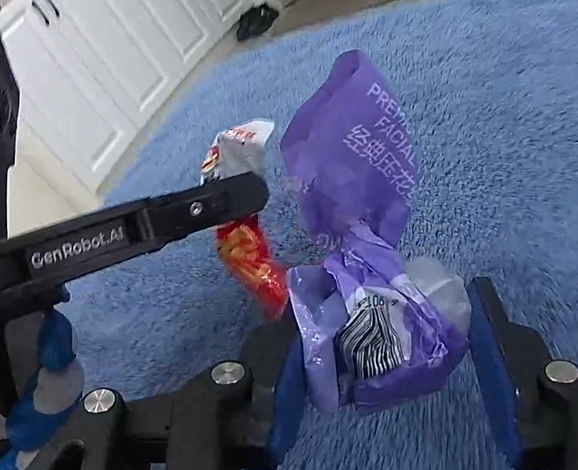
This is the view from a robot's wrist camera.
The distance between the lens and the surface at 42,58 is 1.42 m.
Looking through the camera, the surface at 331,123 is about 0.11 m away.
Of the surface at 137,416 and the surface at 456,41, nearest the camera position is the surface at 137,416.
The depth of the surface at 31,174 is 1.55 m.
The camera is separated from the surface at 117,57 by 1.68 m.
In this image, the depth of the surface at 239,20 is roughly 2.19 m.
